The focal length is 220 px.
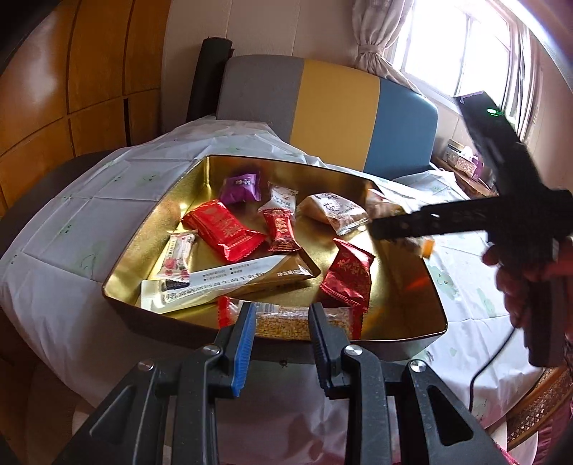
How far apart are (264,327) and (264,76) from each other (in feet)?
3.51

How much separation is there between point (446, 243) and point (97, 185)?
28.29 inches

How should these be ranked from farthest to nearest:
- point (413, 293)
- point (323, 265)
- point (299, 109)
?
point (299, 109)
point (323, 265)
point (413, 293)

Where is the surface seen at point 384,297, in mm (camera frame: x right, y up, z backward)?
(112, -52, -218)

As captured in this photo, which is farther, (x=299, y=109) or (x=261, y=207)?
(x=299, y=109)

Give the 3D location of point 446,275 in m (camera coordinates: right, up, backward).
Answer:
(0.258, -0.040, -0.272)

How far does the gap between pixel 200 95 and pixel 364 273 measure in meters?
1.18

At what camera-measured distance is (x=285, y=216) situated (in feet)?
0.88

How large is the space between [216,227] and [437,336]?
0.24 m

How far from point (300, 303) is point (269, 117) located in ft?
3.11

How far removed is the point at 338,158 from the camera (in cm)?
95.9

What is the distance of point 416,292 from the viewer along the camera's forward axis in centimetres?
19.1

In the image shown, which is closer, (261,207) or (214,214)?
(214,214)

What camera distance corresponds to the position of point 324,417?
0.13 metres

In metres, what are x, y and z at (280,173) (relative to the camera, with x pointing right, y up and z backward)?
(-0.001, 0.121, -0.334)

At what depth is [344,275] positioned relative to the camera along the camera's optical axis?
19.1cm

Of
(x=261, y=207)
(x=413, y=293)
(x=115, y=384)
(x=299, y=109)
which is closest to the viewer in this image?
(x=115, y=384)

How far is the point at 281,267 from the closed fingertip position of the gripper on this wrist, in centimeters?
8.2

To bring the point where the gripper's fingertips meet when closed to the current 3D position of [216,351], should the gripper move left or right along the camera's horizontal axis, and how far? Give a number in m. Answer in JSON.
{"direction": "left", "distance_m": 0.024}

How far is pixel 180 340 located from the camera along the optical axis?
0.14 m

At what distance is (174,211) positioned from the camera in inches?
9.55

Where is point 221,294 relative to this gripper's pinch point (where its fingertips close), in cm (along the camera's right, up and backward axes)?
(-5.3, -0.5, -5.7)

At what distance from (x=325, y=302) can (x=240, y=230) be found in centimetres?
12.3

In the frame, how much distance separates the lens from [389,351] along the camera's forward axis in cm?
13.7

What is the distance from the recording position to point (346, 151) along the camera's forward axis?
93.5 centimetres

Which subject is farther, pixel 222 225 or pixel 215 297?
pixel 222 225

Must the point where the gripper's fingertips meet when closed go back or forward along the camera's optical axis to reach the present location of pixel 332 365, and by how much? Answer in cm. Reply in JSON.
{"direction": "back", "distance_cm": 5.9}
